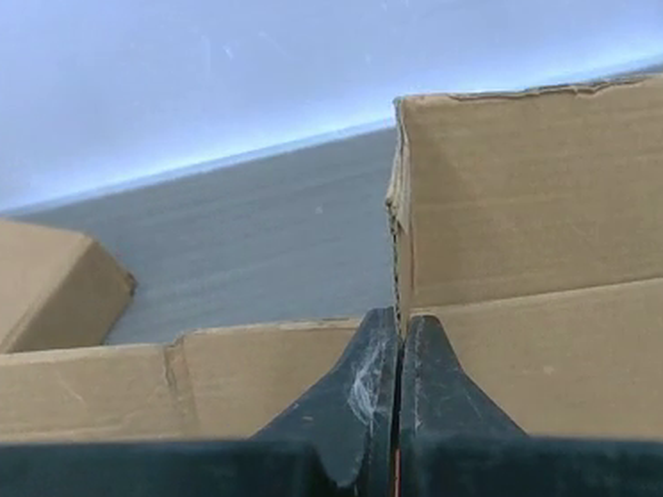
the spot at pixel (560, 342) camera range - 20.0 cm
the spot at pixel (45, 45) camera range - 49.4 cm
the spot at pixel (113, 423) camera range - 21.7 cm
the spot at pixel (0, 209) camera range - 58.7 cm
the spot at pixel (73, 195) camera range - 56.3 cm
